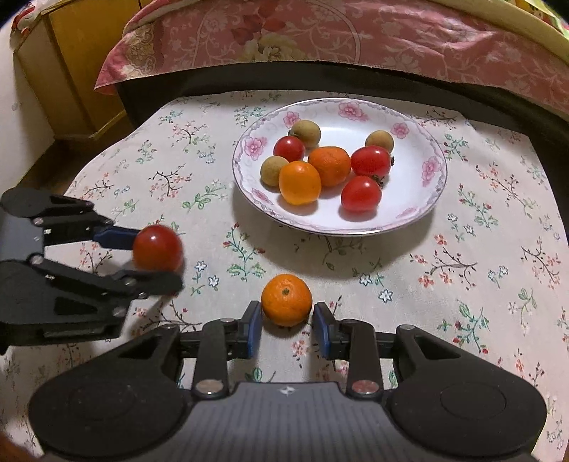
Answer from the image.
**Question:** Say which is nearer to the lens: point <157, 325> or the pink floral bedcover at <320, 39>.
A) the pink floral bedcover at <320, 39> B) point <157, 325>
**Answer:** B) point <157, 325>

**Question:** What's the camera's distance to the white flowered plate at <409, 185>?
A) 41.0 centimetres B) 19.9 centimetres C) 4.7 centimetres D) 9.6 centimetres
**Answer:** B) 19.9 centimetres

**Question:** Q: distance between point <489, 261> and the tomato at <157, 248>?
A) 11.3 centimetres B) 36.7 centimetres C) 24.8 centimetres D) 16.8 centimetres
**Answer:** C) 24.8 centimetres

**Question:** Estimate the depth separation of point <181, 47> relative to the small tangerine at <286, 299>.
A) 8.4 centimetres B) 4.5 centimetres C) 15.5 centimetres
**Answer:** C) 15.5 centimetres

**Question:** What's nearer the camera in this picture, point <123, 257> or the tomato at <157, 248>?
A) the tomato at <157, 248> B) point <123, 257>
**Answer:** A) the tomato at <157, 248>

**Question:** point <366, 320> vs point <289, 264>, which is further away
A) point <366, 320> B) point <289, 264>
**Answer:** B) point <289, 264>

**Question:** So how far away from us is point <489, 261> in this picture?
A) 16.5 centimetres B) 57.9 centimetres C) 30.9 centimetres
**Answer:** A) 16.5 centimetres

